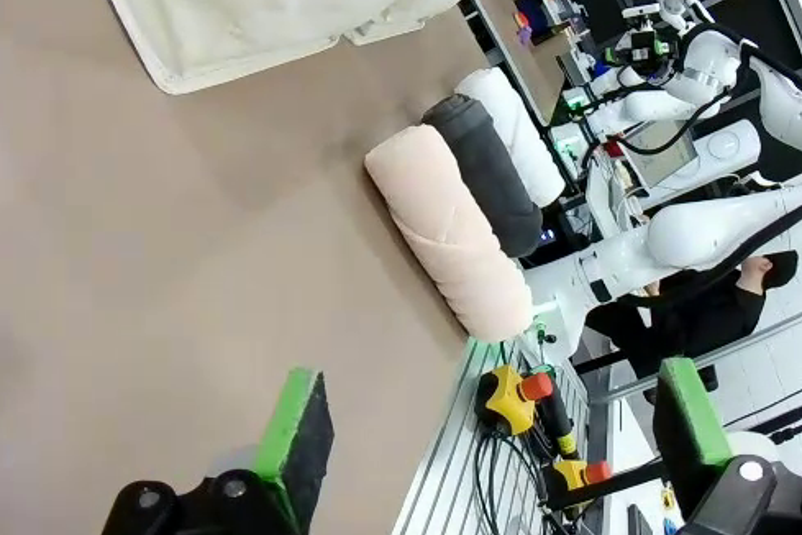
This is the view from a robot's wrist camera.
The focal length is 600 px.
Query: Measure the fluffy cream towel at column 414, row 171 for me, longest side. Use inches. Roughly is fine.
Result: approx. 9 inches
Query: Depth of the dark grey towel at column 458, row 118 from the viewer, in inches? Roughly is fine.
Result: approx. 26 inches
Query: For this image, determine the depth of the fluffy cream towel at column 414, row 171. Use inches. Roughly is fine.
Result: approx. 20 inches
